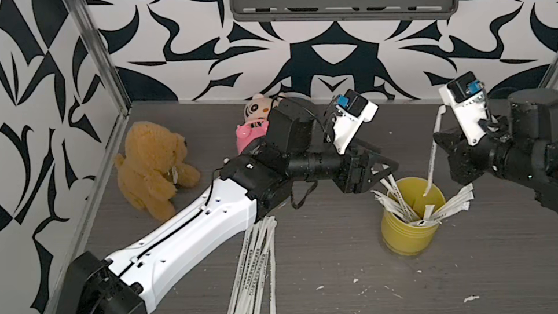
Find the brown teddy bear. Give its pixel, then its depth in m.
(151, 166), 0.885 m
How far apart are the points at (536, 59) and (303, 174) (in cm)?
84.1
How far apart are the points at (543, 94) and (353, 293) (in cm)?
56.6
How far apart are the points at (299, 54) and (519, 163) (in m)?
0.725
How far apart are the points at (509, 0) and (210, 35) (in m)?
0.728
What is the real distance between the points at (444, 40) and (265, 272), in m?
0.721
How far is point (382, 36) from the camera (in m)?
1.115
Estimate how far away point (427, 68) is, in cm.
118.8
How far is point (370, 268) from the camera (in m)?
0.929
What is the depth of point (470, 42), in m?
1.138
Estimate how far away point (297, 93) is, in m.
1.244
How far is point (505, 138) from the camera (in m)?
0.578
